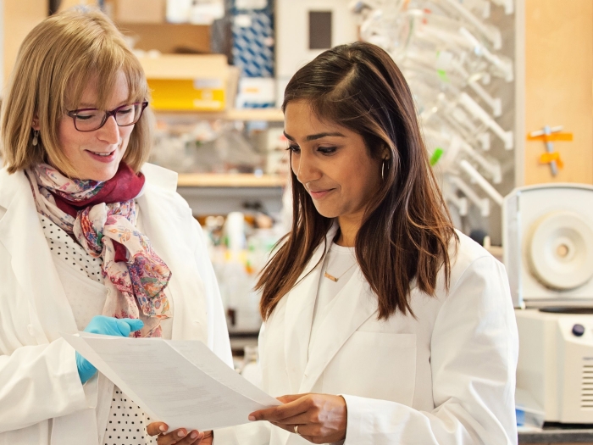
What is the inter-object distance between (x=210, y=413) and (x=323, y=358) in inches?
10.5

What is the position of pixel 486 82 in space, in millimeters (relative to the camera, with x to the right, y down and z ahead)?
(765, -562, 2658)

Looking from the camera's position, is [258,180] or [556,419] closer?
[556,419]

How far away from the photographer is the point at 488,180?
266 cm

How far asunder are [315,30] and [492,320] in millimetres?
3821

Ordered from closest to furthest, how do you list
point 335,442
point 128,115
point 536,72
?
point 335,442 → point 128,115 → point 536,72

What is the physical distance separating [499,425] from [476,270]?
0.28 metres

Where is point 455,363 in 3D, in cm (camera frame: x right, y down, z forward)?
(29, 26, 121)

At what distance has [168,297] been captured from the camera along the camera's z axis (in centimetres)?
158

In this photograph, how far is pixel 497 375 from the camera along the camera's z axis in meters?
1.21

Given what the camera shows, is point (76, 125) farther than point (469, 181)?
No

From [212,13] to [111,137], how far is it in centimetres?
343

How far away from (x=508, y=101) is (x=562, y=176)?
0.37 metres

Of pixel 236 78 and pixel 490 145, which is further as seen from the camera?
pixel 236 78

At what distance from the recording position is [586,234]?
2.10 metres

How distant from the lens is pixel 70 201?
1.50 metres

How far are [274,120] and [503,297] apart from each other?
355cm

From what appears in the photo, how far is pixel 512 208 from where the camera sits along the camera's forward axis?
2.11 meters

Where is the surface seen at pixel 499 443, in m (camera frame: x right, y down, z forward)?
(0.37, 0.41, 1.22)

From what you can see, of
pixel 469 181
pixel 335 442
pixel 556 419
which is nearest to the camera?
pixel 335 442

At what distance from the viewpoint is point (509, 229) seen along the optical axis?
6.97ft

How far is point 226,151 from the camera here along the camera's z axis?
15.2 feet

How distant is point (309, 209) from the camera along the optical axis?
5.07ft
